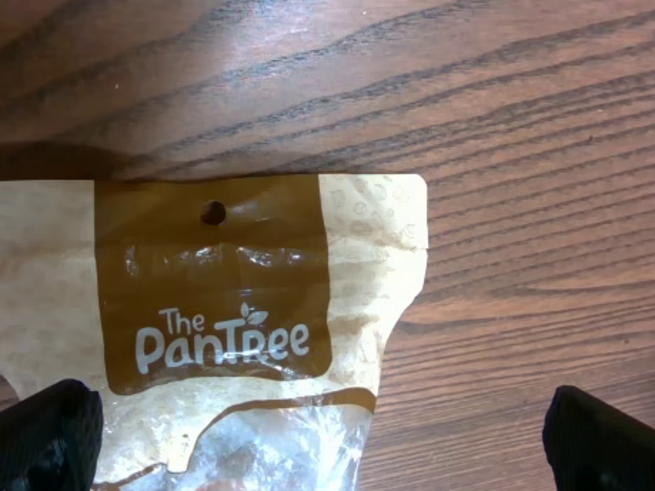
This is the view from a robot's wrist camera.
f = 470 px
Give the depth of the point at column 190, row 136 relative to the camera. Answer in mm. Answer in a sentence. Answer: The distance from the camera to the point at column 190, row 136 is 145mm.
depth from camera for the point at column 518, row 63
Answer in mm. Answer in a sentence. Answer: The scene depth at the point at column 518, row 63 is 162mm.
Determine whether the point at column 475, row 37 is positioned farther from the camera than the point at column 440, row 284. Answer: Nope.
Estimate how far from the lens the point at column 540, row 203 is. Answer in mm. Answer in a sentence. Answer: The point at column 540, row 203 appears at a camera distance of 190mm.
